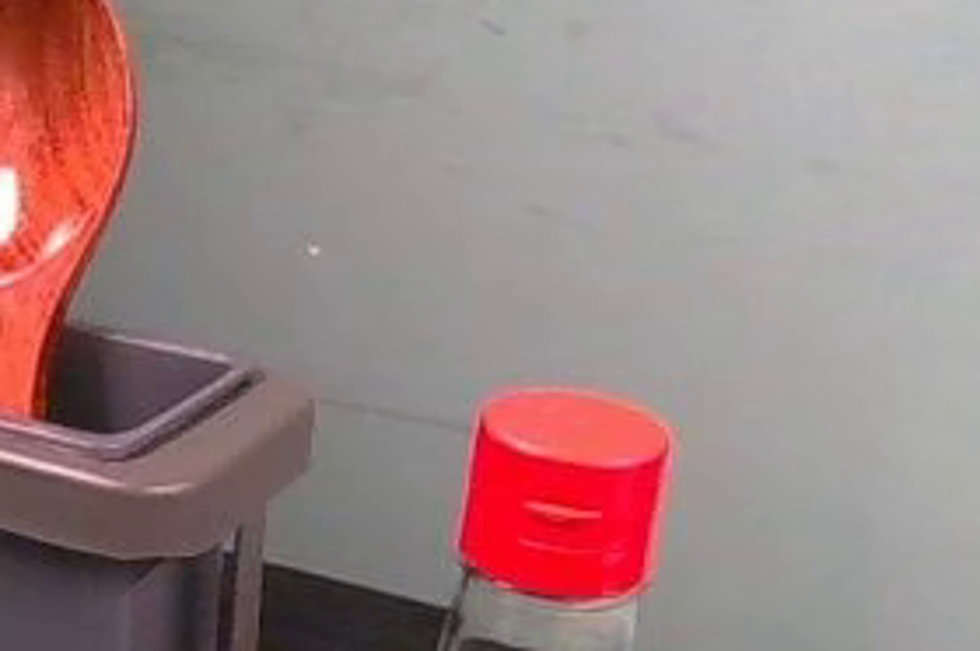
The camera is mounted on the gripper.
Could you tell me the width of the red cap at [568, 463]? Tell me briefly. The width of the red cap at [568, 463] is 2.7 cm.
